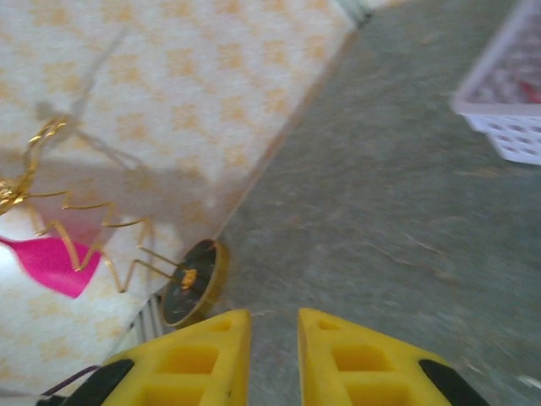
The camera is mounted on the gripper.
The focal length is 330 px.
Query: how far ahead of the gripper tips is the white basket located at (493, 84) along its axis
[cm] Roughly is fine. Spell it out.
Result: Twenty centimetres
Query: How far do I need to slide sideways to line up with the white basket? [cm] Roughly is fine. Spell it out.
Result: Right: seventeen centimetres
